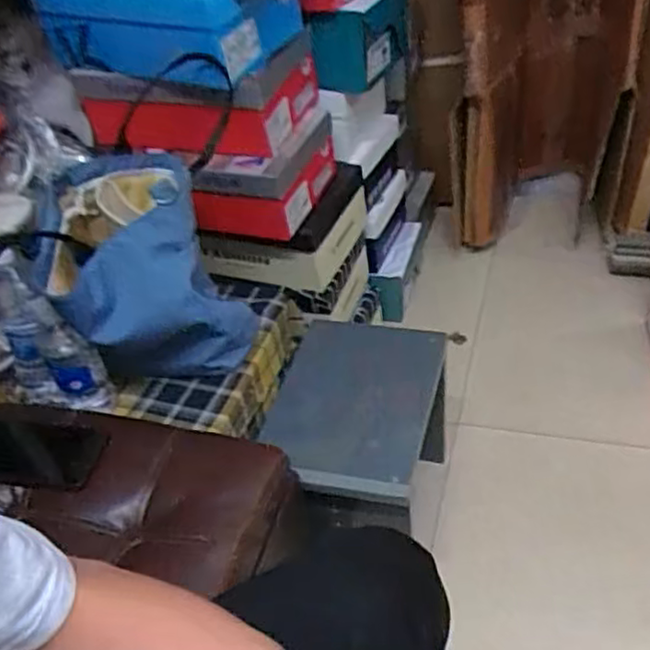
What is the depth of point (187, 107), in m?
1.00
